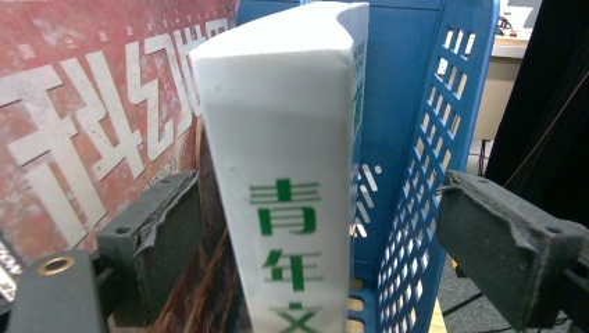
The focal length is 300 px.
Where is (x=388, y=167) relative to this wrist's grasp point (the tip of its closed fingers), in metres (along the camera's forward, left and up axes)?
(0.149, -0.073, 0.006)

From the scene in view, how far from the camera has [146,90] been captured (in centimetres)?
10.7

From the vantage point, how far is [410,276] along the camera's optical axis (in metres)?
0.20

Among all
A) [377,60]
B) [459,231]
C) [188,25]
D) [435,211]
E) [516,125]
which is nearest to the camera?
[459,231]

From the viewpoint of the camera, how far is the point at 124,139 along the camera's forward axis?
96 mm

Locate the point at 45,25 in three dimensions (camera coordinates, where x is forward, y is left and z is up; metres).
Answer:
(0.069, 0.057, 0.032)

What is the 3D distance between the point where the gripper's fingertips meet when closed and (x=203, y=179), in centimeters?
7.0

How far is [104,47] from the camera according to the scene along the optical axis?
0.09m

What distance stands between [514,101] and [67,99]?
1226 millimetres

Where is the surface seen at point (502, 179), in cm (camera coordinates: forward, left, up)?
(113.1, -78.7, -5.0)

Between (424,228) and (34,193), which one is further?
(424,228)

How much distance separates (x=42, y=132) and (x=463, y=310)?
49.24 inches

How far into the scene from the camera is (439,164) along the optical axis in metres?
0.17

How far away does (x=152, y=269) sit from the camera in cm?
6.9

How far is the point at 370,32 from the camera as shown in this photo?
21.5 cm

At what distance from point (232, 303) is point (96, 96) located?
16.2 centimetres

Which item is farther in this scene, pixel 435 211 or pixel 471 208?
pixel 435 211

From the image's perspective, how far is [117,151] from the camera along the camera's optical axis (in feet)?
0.30

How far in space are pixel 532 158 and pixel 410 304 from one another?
112.4cm

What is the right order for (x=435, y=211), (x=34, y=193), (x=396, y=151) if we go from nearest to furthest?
(x=34, y=193)
(x=435, y=211)
(x=396, y=151)

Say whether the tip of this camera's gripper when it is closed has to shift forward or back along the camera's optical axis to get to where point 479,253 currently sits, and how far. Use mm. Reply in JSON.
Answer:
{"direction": "back", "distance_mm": 33}

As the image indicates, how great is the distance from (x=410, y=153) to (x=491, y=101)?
4.503ft

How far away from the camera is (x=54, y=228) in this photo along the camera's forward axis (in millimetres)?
70

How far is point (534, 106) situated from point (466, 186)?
1170mm

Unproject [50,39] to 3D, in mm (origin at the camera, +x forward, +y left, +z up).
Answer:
(70, 57, 30)

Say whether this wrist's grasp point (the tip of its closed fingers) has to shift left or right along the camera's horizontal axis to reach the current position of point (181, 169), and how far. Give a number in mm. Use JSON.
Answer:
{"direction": "left", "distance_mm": 59}

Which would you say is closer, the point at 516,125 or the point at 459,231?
the point at 459,231
